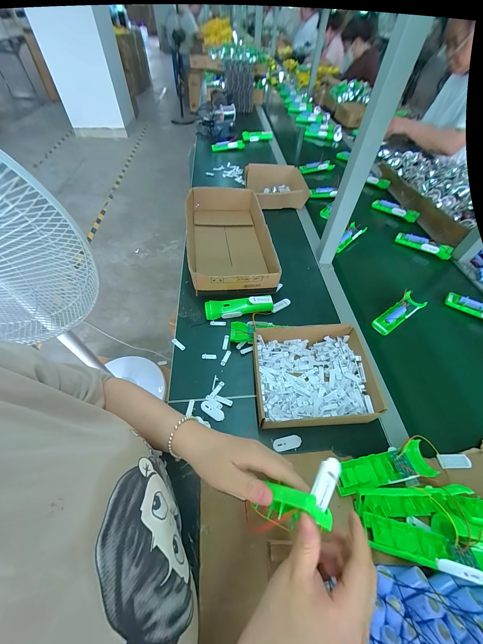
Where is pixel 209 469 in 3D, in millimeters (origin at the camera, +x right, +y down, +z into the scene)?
(-36, 168, 273)

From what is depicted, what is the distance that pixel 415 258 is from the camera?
788 millimetres

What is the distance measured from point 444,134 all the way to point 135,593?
1.72 meters

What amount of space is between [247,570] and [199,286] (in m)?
0.50

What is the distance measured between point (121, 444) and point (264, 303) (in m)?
0.40

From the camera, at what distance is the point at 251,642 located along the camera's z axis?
202 mm

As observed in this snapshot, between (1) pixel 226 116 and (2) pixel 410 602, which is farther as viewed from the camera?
(1) pixel 226 116

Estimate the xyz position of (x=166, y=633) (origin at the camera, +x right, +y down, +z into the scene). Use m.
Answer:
(-0.059, 0.245, 0.190)

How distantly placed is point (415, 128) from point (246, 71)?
2.887 feet

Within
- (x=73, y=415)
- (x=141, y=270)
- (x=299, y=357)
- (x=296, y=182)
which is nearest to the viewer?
(x=73, y=415)

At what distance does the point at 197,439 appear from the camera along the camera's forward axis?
0.987 ft

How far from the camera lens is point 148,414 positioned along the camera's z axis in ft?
1.16

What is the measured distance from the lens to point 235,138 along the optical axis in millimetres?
1178

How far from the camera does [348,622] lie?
0.599 feet

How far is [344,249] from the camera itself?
782 millimetres

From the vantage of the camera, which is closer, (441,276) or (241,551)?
(241,551)

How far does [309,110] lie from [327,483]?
81.80 inches

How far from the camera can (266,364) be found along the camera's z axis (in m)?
0.48

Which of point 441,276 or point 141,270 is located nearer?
point 441,276

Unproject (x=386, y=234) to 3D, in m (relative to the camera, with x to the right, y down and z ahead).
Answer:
(0.559, -0.338, 0.928)

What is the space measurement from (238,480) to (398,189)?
1158 millimetres

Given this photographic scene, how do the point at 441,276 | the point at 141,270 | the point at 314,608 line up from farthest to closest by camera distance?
the point at 141,270, the point at 441,276, the point at 314,608

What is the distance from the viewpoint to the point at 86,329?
4.271 ft
